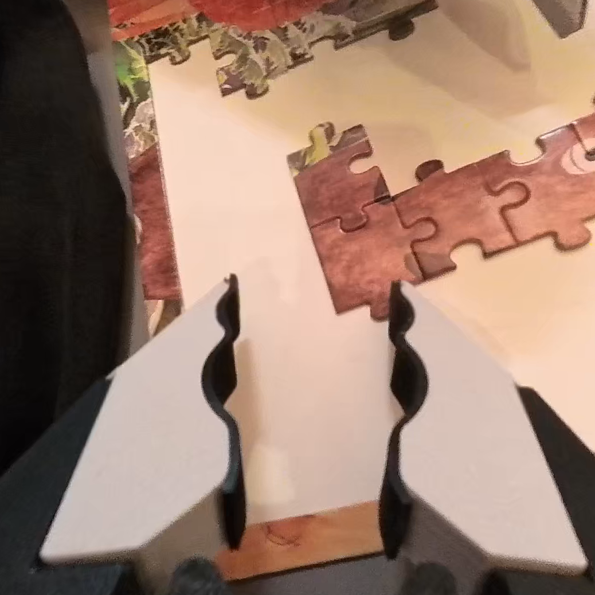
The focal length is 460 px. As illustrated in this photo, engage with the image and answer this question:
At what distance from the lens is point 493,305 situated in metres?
0.145

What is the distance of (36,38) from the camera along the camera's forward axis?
0.213 m

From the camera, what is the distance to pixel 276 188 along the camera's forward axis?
181 millimetres

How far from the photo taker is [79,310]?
177 mm

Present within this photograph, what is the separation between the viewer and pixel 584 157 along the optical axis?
0.150 metres

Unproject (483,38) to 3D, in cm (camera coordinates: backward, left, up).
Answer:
(-17.4, -6.9, 9.5)

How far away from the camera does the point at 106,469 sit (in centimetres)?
7.3

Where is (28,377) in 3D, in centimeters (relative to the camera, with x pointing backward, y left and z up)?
(-16.8, 9.6, -3.0)

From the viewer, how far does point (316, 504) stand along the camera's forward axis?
142mm

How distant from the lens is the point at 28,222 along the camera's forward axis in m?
0.182

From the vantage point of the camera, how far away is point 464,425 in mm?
79

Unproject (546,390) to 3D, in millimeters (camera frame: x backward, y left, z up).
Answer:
(-133, -74, -28)
